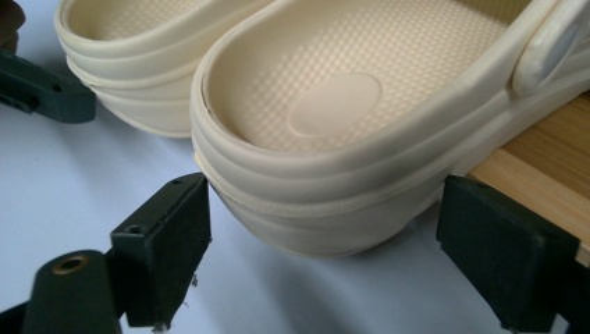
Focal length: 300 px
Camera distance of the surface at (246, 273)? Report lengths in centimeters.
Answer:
12.9 centimeters
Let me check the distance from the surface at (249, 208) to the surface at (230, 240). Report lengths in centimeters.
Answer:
6.1 centimeters
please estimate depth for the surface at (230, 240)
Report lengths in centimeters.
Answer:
13.8 centimeters
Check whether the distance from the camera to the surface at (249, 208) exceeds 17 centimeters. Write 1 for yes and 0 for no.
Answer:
0
